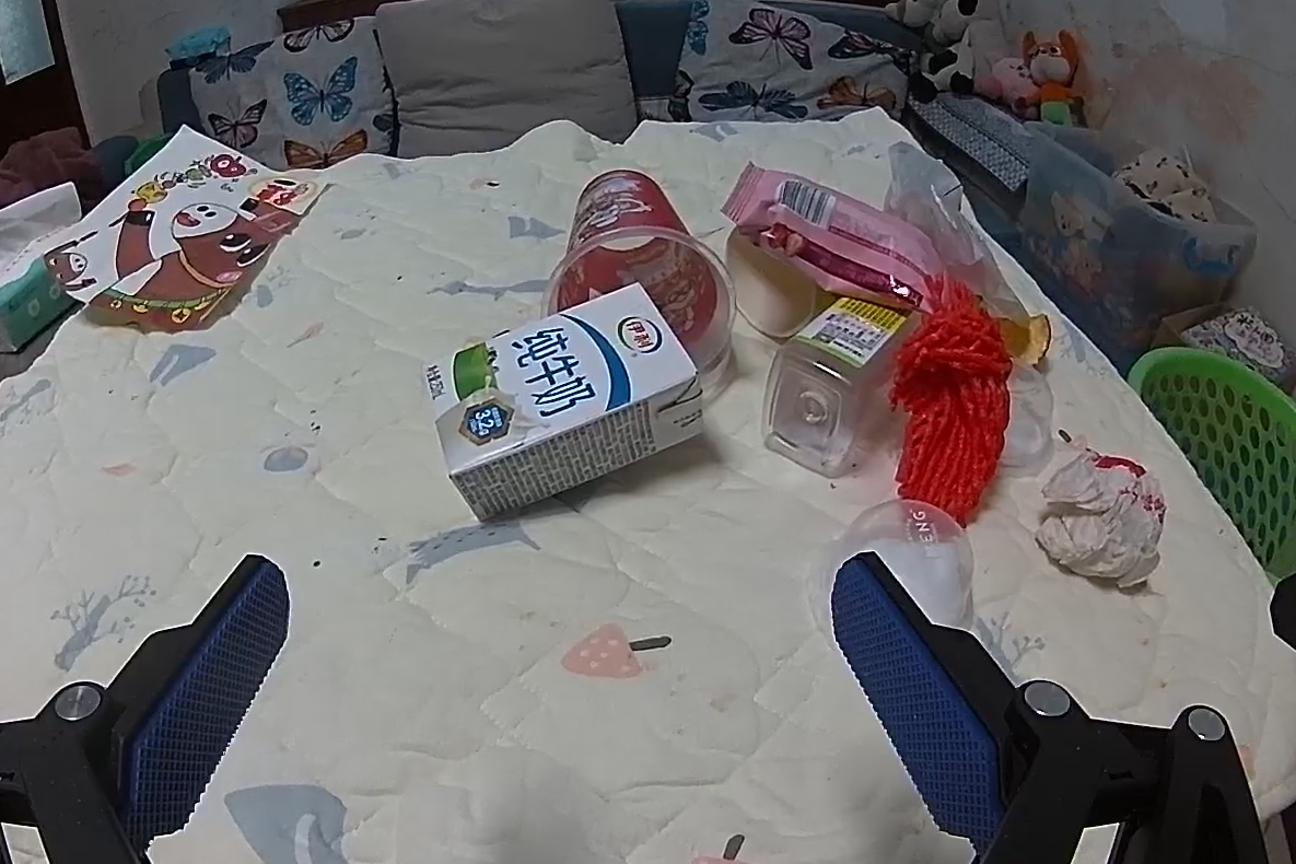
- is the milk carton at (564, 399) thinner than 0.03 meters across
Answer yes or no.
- no
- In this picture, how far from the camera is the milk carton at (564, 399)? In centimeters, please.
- around 26.8 centimeters
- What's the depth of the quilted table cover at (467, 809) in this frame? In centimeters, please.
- around 18.1 centimeters
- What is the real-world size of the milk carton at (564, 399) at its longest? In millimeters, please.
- around 105 millimeters
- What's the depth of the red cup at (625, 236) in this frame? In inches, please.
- around 11.5 inches
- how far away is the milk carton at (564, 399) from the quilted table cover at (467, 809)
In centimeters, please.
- around 15.9 centimeters
